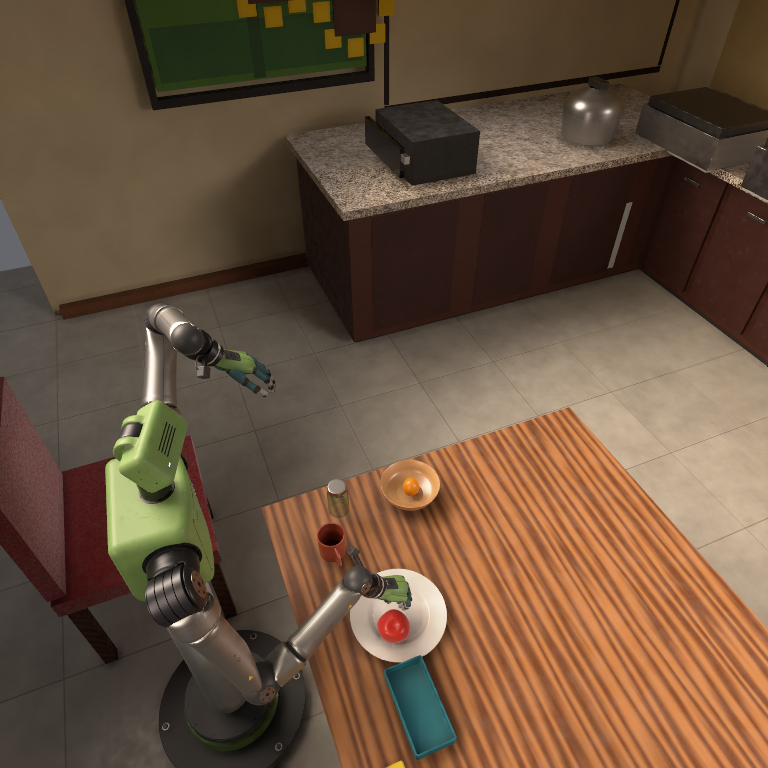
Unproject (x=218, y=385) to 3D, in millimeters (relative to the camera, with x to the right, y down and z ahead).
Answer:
(-984, 9, 3556)

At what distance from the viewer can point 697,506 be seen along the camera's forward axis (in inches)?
115.12

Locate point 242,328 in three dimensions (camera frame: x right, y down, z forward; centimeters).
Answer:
(-93.5, -36.7, 395.3)

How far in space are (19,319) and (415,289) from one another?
8.777 ft

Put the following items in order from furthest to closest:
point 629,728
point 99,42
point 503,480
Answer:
point 99,42 → point 503,480 → point 629,728

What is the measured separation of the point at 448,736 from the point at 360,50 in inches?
141.17

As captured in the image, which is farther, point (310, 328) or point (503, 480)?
point (310, 328)

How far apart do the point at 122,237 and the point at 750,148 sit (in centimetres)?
385.0

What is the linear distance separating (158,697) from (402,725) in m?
1.233

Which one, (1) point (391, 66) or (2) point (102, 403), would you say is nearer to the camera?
(2) point (102, 403)

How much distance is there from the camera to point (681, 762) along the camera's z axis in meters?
1.470

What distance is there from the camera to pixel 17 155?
3370mm

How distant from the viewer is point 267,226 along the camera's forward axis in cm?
423.6

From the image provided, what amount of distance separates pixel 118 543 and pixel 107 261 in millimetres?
3183

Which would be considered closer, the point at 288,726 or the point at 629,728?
the point at 629,728

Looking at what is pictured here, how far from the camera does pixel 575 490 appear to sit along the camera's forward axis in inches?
81.29

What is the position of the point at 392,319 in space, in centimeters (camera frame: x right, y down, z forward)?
(5.3, -40.6, 376.5)

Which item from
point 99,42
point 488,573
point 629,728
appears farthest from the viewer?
point 99,42

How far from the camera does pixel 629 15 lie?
4270 millimetres

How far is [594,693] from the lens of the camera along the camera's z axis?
1.586 meters

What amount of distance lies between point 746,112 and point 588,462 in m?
2.635

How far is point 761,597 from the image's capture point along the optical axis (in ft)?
8.472

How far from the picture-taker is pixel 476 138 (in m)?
3.251
